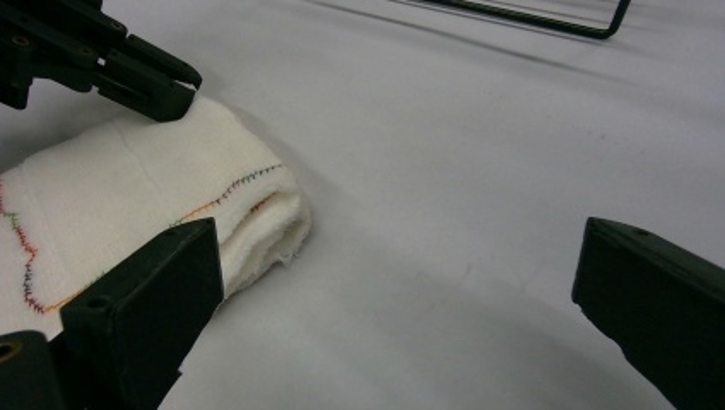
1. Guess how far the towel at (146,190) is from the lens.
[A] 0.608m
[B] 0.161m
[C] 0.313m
B
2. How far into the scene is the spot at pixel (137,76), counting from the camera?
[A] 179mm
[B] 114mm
A
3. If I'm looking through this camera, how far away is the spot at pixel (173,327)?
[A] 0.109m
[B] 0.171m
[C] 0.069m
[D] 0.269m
C
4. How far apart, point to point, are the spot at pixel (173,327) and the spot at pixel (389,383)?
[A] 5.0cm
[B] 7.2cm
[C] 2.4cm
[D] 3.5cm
B
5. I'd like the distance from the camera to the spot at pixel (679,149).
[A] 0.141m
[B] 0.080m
A
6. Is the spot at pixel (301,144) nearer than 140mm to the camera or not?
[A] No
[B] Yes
A
